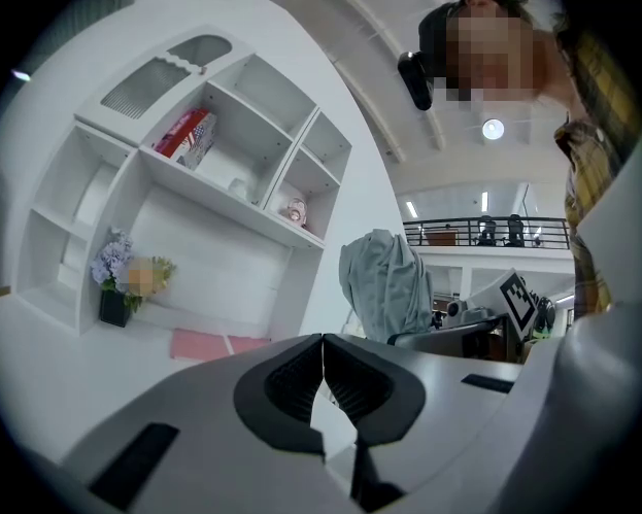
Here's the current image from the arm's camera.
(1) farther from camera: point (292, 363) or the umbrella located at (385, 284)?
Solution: umbrella located at (385, 284)
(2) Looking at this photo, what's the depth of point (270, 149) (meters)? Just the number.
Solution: 0.571
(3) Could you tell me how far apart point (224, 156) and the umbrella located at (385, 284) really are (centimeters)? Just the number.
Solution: 78.9
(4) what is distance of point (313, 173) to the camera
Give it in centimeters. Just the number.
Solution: 66.3
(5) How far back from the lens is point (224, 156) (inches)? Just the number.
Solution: 21.5
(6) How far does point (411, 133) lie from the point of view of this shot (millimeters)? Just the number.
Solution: 3960
